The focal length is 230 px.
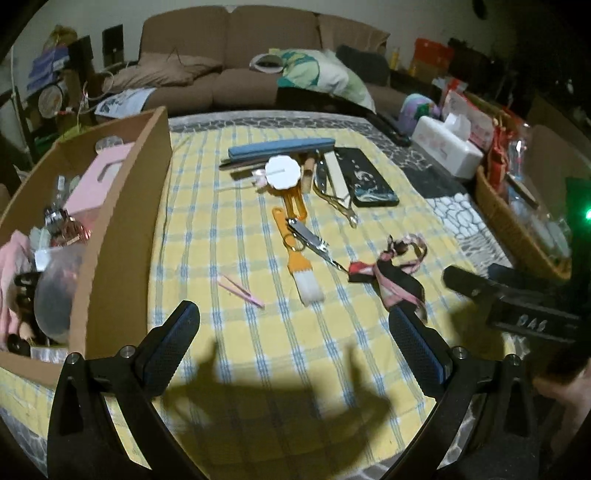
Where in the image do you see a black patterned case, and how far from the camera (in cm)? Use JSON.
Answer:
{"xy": [366, 177], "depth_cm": 32.8}

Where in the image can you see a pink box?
[98, 181]

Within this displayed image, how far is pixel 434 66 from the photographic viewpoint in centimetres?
121.0

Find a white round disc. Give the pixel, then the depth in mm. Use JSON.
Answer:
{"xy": [283, 172], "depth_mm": 276}

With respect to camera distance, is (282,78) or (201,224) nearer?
(201,224)

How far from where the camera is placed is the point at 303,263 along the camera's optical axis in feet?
0.717

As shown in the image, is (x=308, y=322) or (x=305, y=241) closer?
(x=308, y=322)

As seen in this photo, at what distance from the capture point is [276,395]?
5.43 inches

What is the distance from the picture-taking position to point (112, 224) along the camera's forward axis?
0.116 metres

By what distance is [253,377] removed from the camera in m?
0.145

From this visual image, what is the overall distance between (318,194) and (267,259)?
0.121 m

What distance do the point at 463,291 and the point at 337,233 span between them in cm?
15.2

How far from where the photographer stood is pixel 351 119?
21.62 inches

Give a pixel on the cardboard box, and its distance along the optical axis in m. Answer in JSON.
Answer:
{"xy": [122, 229], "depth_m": 0.132}

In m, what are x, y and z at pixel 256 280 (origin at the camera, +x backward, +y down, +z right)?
(-0.202, 0.037, -0.034)

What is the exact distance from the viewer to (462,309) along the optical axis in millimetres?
198

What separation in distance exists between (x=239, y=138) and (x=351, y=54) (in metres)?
1.262

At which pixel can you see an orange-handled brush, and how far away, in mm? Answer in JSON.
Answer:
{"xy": [297, 259], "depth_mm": 222}

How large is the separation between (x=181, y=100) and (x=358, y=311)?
98.5cm

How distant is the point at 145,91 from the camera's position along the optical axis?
674 millimetres

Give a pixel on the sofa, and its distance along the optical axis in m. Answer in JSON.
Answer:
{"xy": [236, 63], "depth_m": 1.059}

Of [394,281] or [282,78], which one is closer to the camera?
[394,281]

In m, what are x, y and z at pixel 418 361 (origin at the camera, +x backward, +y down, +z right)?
(-0.070, 0.048, 0.049)
